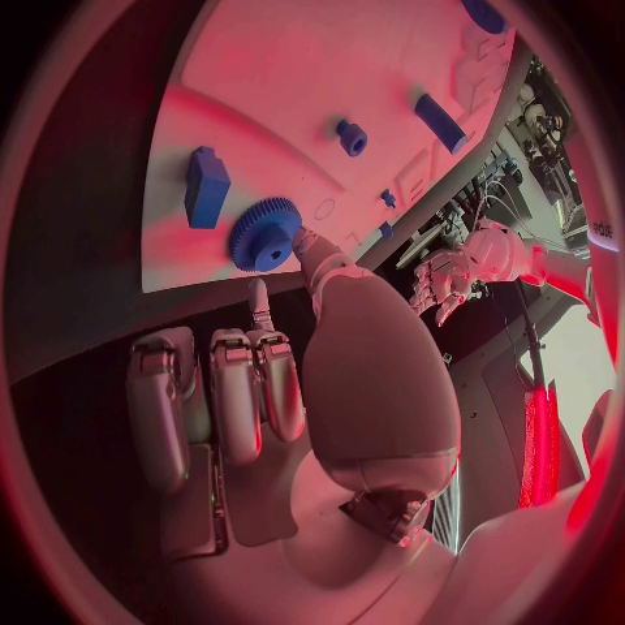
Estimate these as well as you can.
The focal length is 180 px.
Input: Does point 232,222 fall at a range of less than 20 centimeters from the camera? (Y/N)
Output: Y.
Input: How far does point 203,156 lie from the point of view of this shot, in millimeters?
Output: 56 millimeters, roughly.
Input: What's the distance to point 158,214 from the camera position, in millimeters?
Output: Somewhere near 68 millimeters.
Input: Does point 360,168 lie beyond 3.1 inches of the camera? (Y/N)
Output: Y.
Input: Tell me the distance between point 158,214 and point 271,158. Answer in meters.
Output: roughly 0.07 meters
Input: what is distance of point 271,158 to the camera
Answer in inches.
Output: Its depth is about 3 inches.
